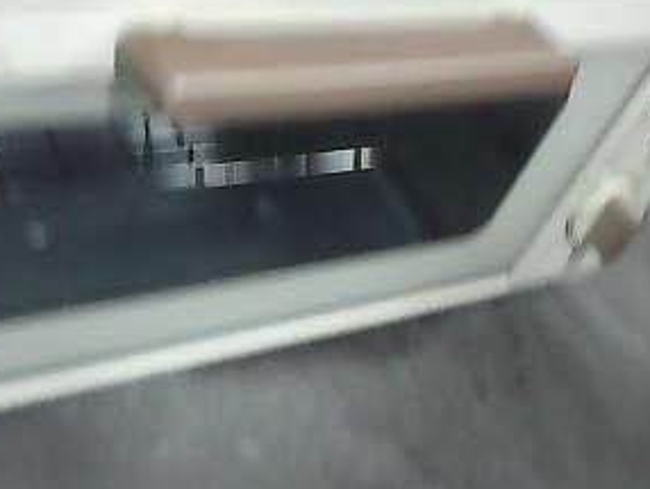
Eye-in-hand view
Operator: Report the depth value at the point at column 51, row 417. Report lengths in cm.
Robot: 39.0 centimeters
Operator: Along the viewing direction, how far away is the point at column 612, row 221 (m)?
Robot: 0.442 meters
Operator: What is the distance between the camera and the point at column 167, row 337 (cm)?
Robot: 38.3 centimeters
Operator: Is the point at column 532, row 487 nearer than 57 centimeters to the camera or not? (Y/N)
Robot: Y
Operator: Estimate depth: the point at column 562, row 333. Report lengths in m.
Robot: 0.508 meters
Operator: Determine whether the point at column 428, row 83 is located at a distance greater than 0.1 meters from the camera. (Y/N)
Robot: Y
